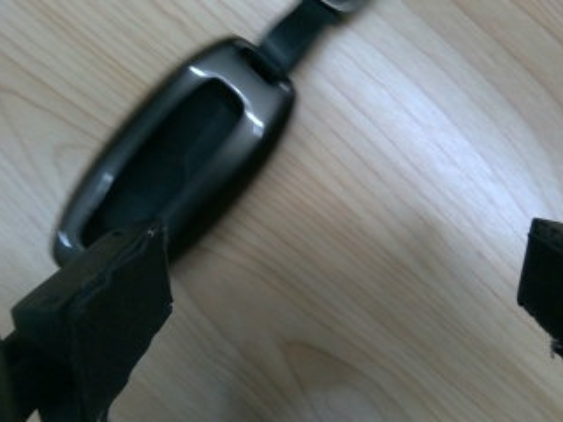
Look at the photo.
[INFO] the fob at <175, 159> range from camera (centimetres): 11.5
[INFO] viewer distance to pixel <416, 271> (centimetres): 12.5
[INFO] pixel <352, 343> z-depth (centimetres): 12.8
[INFO] viewer distance to pixel <331, 148> (centimetres): 12.5
[INFO] pixel <245, 74> vs pixel <220, 345> farther: pixel <220, 345>
[INFO] pixel <417, 366> depth (centimetres): 12.7
[INFO] camera range to pixel <7, 148> (centimetres): 13.5
